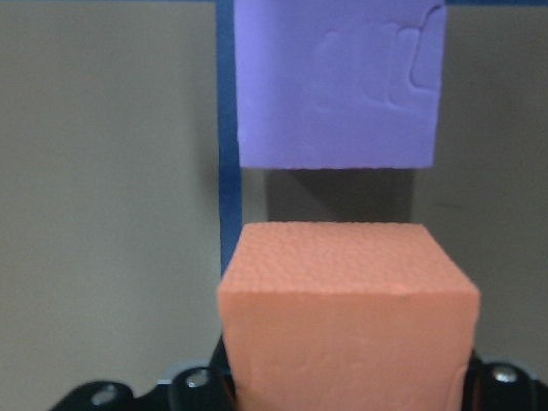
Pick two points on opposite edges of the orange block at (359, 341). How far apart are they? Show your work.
Physical size: about 5.6 cm
Opposite edges: (225, 341), (472, 341)
Size in the image = 472 - 225 = 247 px
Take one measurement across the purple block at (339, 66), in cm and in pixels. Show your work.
Physical size: about 5.9 cm
Opposite edges: (237, 66), (440, 66)
Size in the image = 440 - 237 = 203 px
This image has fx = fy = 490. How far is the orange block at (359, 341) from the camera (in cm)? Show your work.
Distance = focal length * physical size / size in the image = 490 * 5.6 / 247 = 11.1 cm
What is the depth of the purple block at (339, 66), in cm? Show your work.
Distance = focal length * physical size / size in the image = 490 * 5.9 / 203 = 14.2 cm
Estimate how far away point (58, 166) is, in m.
0.211
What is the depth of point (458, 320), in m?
0.109
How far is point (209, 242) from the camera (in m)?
0.217
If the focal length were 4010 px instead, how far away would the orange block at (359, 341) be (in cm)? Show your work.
Distance = focal length * physical size / size in the image = 4010 * 5.6 / 247 = 90.9 cm
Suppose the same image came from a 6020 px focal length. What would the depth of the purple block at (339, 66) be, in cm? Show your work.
Distance = focal length * physical size / size in the image = 6020 * 5.9 / 203 = 175.0 cm
